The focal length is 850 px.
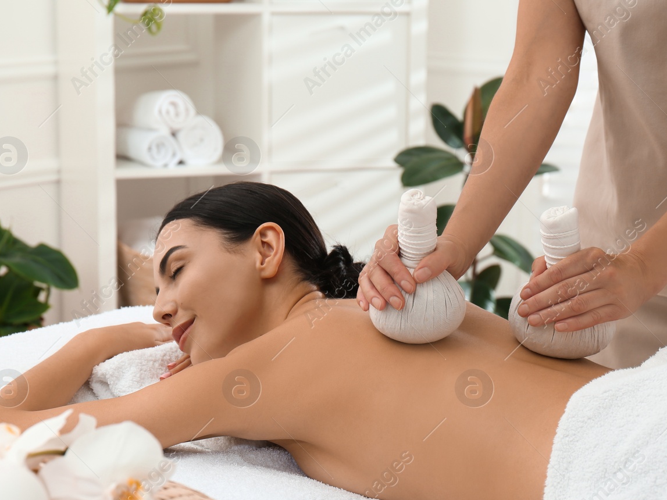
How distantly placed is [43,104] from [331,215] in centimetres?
95

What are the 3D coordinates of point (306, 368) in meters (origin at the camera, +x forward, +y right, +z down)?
(1.14, -0.04, 0.16)

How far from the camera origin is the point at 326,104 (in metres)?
2.69

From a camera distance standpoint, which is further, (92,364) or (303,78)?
(303,78)

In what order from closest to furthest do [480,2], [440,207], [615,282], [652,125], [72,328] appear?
[615,282]
[652,125]
[72,328]
[440,207]
[480,2]

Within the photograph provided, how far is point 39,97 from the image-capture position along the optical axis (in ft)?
8.65

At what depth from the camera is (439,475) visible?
42.0 inches

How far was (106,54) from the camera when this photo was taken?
7.73 ft

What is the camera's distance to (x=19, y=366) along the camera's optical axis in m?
1.37

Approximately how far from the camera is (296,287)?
1335 mm

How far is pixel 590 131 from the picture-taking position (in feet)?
4.67

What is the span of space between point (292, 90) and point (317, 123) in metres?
0.14

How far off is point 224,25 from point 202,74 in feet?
0.80

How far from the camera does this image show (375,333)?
116 cm

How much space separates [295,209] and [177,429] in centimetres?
43

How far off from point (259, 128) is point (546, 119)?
1.47m

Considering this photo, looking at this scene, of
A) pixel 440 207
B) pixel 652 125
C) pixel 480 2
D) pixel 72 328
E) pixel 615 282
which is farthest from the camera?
pixel 480 2

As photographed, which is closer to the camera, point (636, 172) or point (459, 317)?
point (459, 317)

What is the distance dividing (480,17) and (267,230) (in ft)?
6.95

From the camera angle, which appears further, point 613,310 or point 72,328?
point 72,328

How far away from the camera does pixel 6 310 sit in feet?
7.48

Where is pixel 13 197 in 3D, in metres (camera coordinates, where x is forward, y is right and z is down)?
(2.63, -0.98, -0.16)

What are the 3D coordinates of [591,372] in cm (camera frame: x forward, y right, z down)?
(110, 34, 16)
